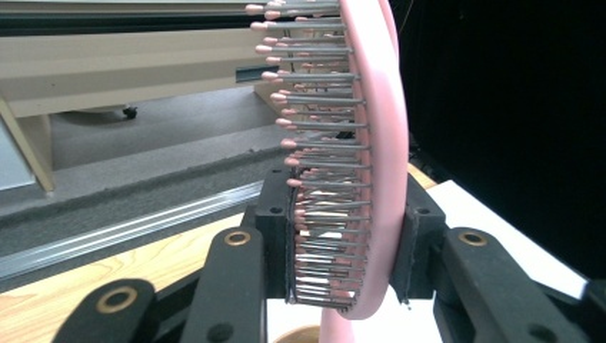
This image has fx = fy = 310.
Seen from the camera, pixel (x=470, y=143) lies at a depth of 1.3m.
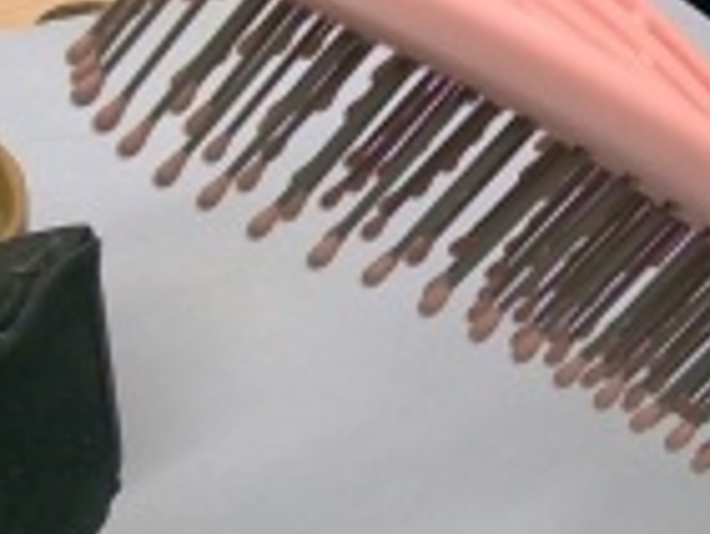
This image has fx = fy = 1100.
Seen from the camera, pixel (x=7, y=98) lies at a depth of 0.4m.
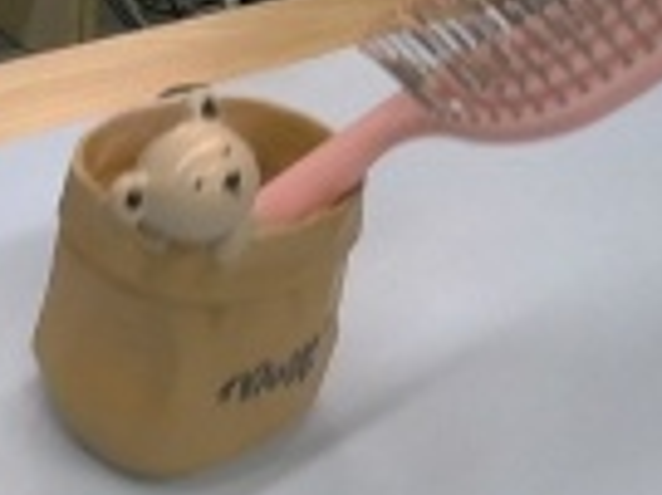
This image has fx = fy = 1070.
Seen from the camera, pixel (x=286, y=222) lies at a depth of 0.3m.
